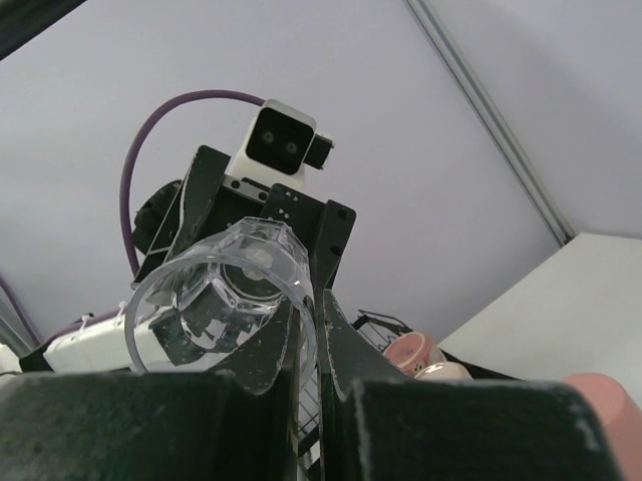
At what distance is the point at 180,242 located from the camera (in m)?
0.19

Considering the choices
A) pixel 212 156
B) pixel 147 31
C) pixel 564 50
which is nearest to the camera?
pixel 212 156

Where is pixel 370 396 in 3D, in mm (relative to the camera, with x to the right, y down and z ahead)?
(4, 13, 33)

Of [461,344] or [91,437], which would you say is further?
[461,344]

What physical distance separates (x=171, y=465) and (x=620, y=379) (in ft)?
2.00

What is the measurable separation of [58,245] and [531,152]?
943 millimetres

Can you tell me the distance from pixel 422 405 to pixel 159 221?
1.048 ft

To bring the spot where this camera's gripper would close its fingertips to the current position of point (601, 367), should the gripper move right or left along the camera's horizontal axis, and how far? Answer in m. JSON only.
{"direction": "right", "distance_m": 0.374}

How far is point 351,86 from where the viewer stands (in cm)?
77.6

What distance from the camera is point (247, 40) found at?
2.442 feet

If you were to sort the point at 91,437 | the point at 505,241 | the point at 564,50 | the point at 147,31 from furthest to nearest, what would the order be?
1. the point at 505,241
2. the point at 147,31
3. the point at 564,50
4. the point at 91,437

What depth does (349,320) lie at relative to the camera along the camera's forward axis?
83.2 centimetres

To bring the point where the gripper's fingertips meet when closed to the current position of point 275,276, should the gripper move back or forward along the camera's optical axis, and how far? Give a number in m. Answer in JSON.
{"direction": "back", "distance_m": 0.025}

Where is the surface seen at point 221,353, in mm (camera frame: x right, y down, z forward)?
(-39, 43, 153)

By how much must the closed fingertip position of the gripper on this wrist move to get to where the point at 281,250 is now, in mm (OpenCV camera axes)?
(-11, -18, 3)

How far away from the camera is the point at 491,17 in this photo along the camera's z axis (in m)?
0.65

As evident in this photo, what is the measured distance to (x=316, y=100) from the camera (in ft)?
2.53

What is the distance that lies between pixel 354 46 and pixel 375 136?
179 mm

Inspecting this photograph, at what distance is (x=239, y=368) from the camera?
3.05 inches

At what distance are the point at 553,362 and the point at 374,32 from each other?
26.20 inches

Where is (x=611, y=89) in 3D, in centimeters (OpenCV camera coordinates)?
(40.6, -21.5, 54.2)

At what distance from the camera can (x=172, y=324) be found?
149 millimetres

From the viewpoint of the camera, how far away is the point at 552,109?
2.161ft

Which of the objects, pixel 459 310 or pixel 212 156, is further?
pixel 459 310

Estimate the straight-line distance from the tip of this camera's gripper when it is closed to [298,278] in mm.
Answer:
16

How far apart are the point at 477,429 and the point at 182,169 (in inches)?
31.16
